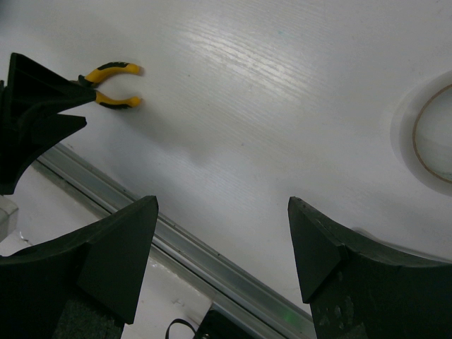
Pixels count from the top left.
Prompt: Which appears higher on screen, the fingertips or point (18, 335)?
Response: The fingertips are higher in the photo.

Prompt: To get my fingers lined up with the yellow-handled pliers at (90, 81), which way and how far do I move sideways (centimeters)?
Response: 18.0 cm to the left.

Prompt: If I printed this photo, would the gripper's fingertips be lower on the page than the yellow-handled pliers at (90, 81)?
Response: Yes.

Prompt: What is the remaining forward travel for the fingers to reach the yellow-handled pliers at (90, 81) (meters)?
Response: Around 0.232 m forward.

